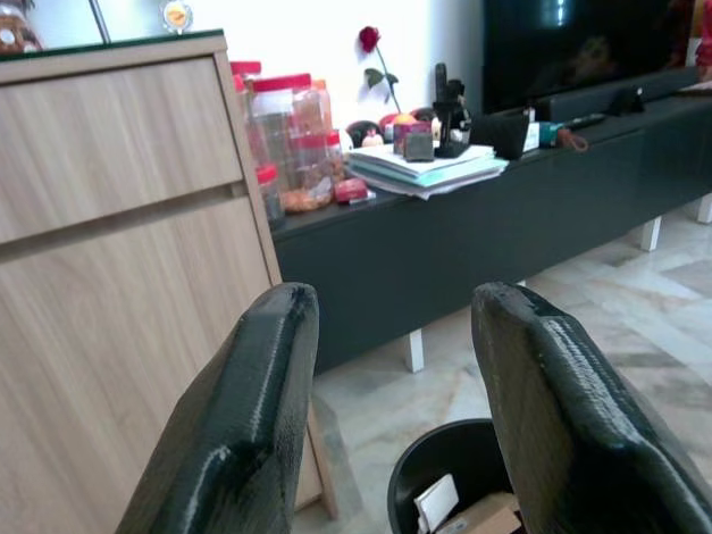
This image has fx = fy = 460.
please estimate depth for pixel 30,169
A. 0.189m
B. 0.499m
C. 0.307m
B

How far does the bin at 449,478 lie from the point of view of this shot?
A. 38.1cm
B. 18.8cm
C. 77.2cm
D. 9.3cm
C

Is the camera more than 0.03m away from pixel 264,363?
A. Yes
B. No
A

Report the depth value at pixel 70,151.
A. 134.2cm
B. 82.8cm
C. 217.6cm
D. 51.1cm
D

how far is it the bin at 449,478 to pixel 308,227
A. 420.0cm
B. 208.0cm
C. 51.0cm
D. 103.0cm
C

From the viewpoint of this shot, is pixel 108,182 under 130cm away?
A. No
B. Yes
B

